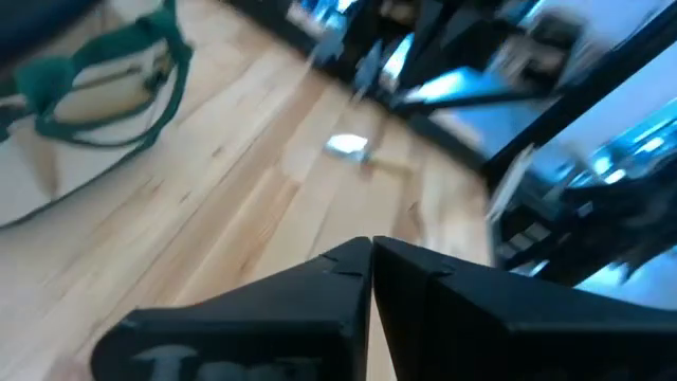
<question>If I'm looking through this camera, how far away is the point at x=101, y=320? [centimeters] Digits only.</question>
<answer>24.8</answer>
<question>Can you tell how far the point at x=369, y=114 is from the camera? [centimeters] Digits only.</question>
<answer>62.5</answer>
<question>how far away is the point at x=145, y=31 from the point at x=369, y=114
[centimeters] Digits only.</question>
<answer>43.7</answer>
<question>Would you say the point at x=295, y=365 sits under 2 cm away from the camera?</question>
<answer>no</answer>
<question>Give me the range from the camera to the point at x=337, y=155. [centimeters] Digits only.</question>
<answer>50.3</answer>
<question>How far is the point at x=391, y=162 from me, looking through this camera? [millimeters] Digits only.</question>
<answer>554</answer>
